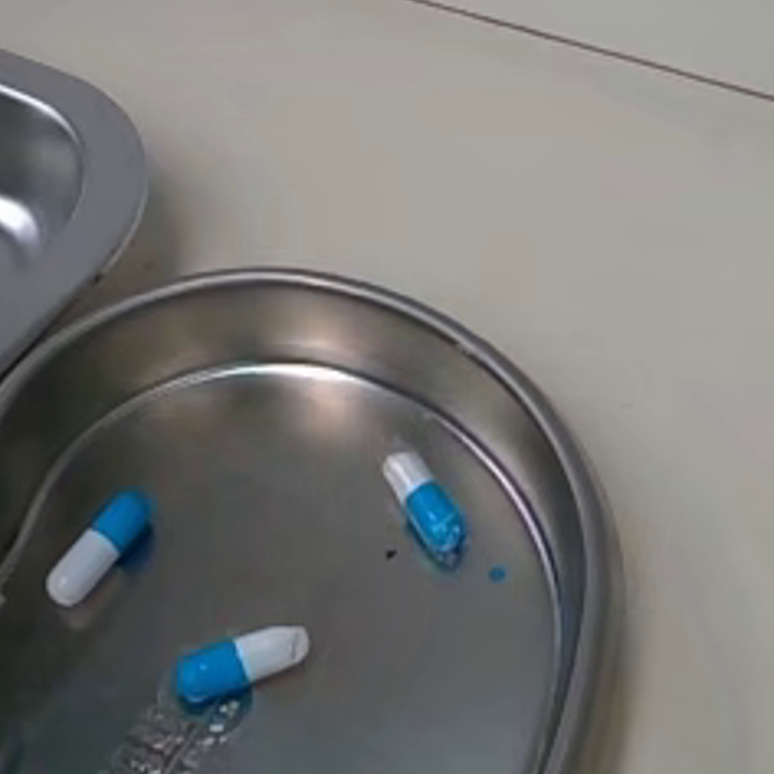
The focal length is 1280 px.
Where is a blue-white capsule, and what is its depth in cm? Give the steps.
Location: (434, 519)
Endpoints: (391, 454), (458, 555)
Apparent span = √((458 − 391)² + (555 − 454)²) = 121 px
Actual span ≈ 2.1 cm
Distance = focal length × actual span ÷ apparent span = 1280 × 2.1 ÷ 121 = 22.2 cm
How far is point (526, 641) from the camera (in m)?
0.195
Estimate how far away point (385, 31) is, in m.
0.315
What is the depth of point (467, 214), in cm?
26.5
